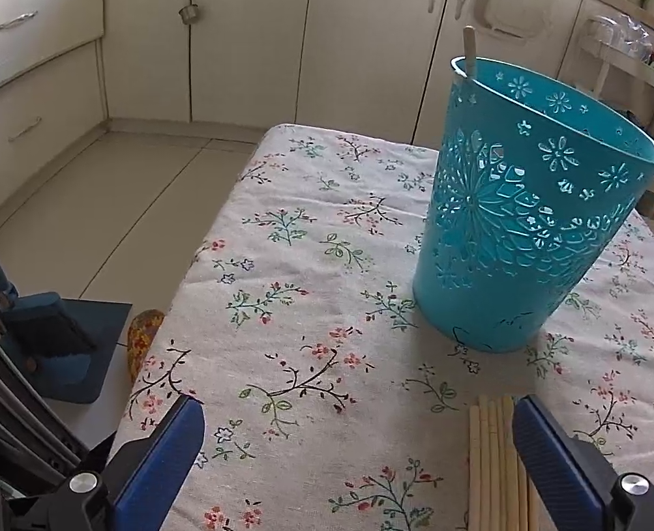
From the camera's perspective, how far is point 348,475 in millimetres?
178

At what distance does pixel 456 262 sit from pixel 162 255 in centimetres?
82.4

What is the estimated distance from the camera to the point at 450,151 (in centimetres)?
20.0

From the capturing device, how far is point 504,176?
0.557ft

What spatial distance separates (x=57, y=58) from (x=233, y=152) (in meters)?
0.694

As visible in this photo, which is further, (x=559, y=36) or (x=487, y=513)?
(x=559, y=36)

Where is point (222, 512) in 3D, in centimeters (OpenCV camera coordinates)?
(-5.0, 11.2, 15.6)

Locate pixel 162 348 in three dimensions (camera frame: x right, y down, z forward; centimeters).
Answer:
(-9.7, 4.8, 21.9)

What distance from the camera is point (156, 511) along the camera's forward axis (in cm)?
7.3

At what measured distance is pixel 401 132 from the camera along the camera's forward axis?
1.181 m

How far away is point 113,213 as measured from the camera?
99.9 cm

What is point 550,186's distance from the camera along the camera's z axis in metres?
0.157

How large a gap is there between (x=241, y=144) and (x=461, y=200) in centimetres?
122.6

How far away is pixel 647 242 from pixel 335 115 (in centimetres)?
98.6

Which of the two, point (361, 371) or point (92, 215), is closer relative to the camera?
point (361, 371)

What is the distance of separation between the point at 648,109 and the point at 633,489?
4.359 feet

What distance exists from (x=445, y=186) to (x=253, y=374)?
0.149m

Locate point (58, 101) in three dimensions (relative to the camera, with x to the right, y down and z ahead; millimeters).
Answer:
(-865, -534, 997)

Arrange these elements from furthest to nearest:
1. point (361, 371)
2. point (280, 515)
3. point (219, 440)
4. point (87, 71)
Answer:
point (87, 71)
point (361, 371)
point (219, 440)
point (280, 515)

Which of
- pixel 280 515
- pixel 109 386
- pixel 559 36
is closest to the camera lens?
pixel 280 515

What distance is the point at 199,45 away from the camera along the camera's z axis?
1.080m

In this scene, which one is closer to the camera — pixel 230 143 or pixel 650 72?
pixel 650 72

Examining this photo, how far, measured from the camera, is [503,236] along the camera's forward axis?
0.616 ft
